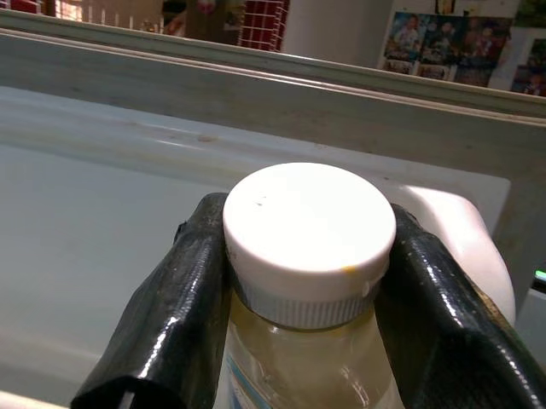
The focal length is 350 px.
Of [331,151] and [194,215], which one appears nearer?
[194,215]

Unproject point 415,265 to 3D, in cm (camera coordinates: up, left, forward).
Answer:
(-1.2, -2.7, 6.5)

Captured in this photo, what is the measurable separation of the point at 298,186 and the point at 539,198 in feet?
0.391

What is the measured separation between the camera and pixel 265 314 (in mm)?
70

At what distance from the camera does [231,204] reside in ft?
0.242

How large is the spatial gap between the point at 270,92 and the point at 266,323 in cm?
9.8

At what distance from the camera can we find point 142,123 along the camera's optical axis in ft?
0.495

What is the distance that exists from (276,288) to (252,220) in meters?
0.014

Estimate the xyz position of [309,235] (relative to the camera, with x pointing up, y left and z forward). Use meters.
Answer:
(-0.007, -0.007, 0.066)

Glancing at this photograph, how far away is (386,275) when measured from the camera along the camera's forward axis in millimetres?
74

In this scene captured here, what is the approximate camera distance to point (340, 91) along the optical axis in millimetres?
137

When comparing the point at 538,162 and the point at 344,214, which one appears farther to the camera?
the point at 538,162

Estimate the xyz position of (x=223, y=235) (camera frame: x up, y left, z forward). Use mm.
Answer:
(-7, 10, 72)

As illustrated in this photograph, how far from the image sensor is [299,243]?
0.212 feet

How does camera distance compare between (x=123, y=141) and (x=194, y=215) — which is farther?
(x=123, y=141)

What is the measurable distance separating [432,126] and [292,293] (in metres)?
0.104

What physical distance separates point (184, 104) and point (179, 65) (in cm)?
1.6

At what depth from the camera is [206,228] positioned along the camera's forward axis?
0.073 metres

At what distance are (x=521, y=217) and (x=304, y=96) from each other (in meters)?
0.104

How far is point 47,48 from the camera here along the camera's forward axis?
14.7 cm

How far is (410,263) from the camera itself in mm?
66
